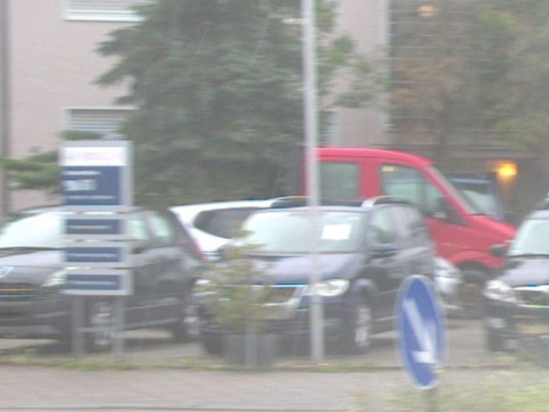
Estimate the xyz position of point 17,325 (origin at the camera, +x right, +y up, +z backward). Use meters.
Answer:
(-2.68, -1.24, -30.02)

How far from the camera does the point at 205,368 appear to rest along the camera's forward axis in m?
27.5

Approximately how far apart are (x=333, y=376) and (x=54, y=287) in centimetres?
462

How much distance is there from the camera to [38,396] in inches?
967

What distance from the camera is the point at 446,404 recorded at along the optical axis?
14959mm

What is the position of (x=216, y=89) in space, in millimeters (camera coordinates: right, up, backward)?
(-862, 1701, -42344)

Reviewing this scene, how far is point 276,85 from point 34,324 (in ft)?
40.9

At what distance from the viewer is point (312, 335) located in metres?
29.2

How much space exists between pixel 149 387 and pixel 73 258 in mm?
4986

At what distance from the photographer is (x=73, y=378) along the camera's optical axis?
26.5 metres

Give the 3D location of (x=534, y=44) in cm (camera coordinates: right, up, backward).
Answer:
(442, 273, -4859)

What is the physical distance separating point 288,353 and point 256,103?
14.6 m

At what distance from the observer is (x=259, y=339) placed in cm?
2790

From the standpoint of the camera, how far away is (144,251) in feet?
93.6

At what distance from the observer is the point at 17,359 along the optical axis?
2829 centimetres

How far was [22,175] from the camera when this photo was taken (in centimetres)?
4721
